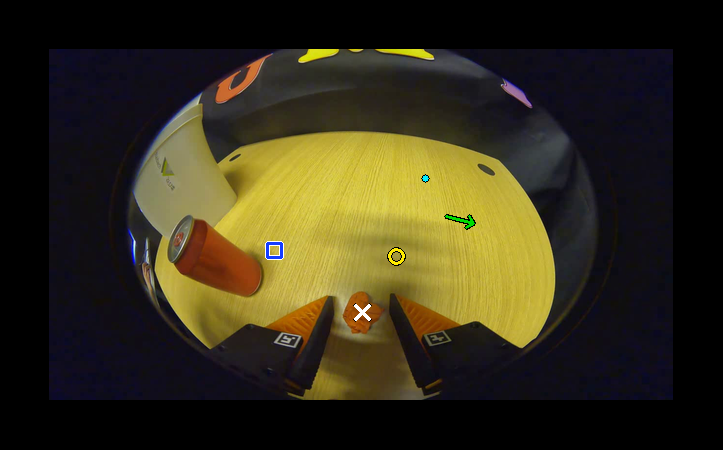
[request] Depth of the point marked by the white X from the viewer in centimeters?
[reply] 12.3
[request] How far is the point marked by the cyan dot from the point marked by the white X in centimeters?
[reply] 25.0
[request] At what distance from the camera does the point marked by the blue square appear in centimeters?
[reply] 17.1
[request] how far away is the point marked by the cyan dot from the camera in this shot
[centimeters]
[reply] 24.4
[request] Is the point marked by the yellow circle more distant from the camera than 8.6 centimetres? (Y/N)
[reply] Y
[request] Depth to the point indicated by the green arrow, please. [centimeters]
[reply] 18.7
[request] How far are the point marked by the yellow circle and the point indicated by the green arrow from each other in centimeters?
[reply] 13.6
